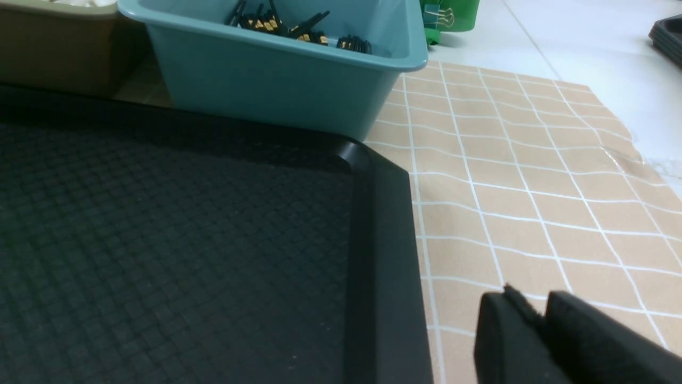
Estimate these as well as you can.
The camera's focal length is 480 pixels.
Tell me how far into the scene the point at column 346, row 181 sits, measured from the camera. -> Around 37.6 centimeters
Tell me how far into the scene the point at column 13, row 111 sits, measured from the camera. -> Around 38.0 centimeters
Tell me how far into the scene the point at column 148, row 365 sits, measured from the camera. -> Around 23.6 centimeters
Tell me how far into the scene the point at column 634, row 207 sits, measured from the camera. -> Around 40.6 centimeters
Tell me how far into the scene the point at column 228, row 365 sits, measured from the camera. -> Around 24.2 centimeters
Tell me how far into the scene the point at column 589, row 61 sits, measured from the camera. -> Around 66.3 centimeters
